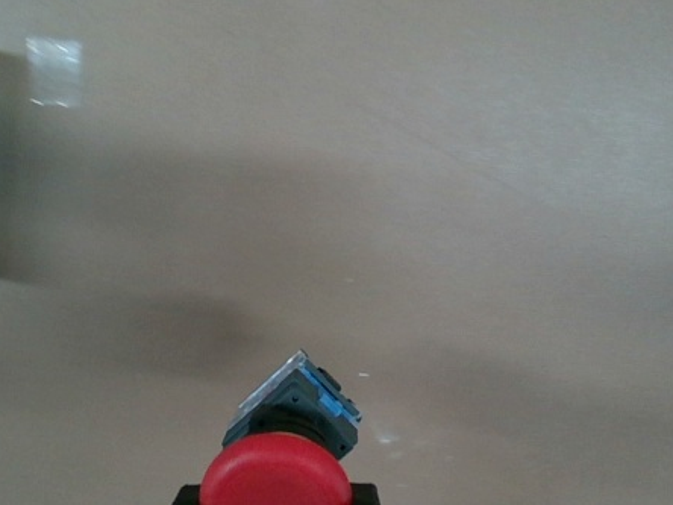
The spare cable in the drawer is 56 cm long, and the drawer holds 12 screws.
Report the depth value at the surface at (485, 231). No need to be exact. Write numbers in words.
twelve inches
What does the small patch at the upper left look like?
It is a clear, shiny, slightly wrinkled patch that looks like a piece of tape.
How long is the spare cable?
The spare cable is 56 cm long.
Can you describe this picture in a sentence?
A round red push-button with a dark grey and blue body behind it sits at the bottom edge of the view, against a mostly bare beige-grey surface with soft shadows.
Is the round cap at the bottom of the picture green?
No, it's red.
